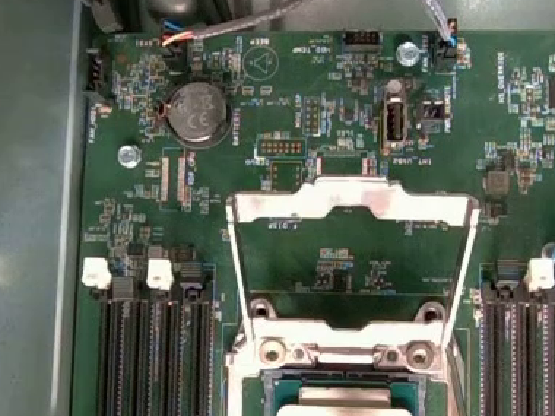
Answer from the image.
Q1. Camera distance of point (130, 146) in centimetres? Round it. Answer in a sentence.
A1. Its depth is about 20 cm.

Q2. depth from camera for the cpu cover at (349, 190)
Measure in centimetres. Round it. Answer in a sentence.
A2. That's 14 cm.

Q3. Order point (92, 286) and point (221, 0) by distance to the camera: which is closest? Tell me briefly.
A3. Should be point (92, 286).

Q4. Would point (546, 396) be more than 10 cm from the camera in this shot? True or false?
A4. True

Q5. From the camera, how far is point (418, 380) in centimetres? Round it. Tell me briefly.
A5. 18 cm or so.

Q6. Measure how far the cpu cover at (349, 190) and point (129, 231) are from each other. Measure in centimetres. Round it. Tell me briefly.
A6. Roughly 9 cm in a straight line.

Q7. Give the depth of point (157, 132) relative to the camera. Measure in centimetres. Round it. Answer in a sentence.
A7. It's 20 cm away.

